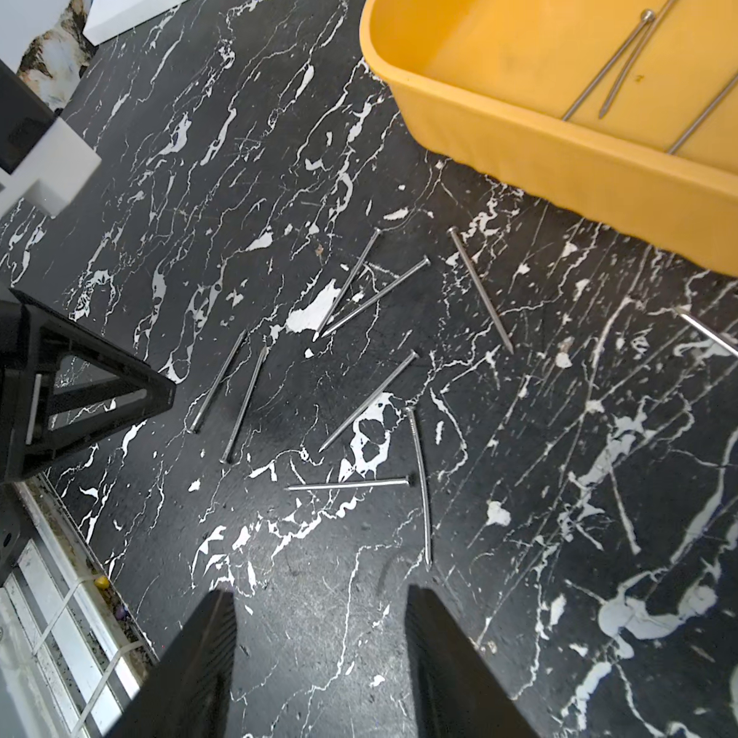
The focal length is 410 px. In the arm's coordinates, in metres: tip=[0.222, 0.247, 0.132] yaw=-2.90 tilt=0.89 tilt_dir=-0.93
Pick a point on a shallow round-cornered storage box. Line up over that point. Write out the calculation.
Shallow round-cornered storage box: at (512, 59)
Spot straight below the gripper: (430, 569)
Gap right in the image ≈ 0.069 m
Gap up in the image ≈ 0.260 m
Image right, in the arm's axes = (cos(yaw), sin(yaw)) = (cos(-2.90), sin(-2.90)) = (-0.971, -0.239)
Image up, in the arm's axes = (-sin(yaw), cos(yaw)) = (0.239, -0.971)
Move = gap right · image right + gap up · image up = 0.069 · (-0.971, -0.239) + 0.260 · (0.239, -0.971) = (-0.005, -0.269) m
New position = tip + move = (0.222, 0.247) + (-0.005, -0.269) = (0.217, -0.022) m
Distance to move = √((-0.005)² + (-0.269)²) = 0.269 m
Lined up before moving (within 0.02 m)? 0.269 ≥ 0.02, so no
